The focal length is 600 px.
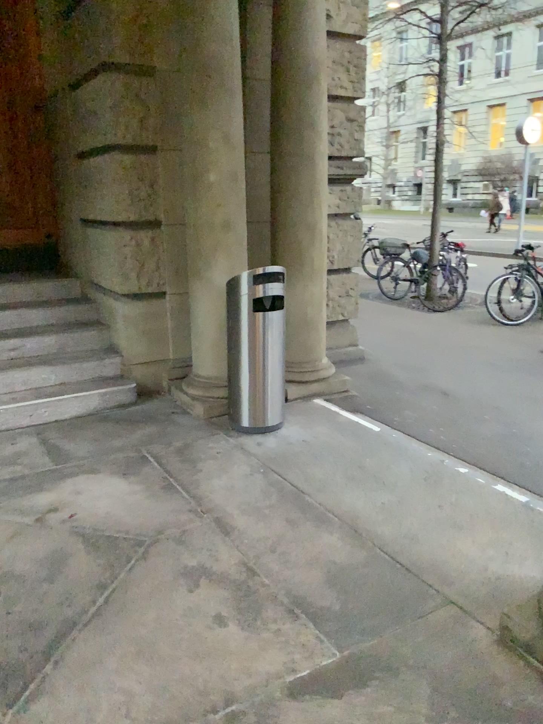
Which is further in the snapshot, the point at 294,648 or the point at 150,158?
the point at 150,158

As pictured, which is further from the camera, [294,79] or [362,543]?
[294,79]

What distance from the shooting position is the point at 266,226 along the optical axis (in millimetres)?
4219

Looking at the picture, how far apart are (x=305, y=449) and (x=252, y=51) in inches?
102

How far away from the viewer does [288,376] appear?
4527 millimetres

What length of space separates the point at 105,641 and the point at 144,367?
2.73m

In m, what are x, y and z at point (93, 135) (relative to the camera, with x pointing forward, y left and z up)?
(4.18, 1.23, 1.52)

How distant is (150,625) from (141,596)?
0.17m

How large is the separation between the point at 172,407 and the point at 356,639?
2.45 metres

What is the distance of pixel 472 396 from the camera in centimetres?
493

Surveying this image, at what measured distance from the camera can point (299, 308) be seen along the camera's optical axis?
4371 mm

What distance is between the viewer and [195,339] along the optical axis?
13.6 feet

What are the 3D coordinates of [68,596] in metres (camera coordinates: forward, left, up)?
(2.23, 0.75, -0.90)

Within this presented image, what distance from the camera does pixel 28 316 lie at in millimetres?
4770

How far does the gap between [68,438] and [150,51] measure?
8.55ft

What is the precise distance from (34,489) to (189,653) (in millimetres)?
1491

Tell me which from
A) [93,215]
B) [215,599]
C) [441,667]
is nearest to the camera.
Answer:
[441,667]

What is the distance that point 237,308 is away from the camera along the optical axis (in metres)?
3.62

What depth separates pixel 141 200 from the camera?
14.0 ft

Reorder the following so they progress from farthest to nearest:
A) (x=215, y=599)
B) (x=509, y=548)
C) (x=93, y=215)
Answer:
(x=93, y=215) → (x=509, y=548) → (x=215, y=599)

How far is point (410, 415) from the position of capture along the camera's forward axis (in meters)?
4.49

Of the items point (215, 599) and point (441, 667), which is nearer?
point (441, 667)

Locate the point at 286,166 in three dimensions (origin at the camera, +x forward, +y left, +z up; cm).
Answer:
(419, -11, 131)
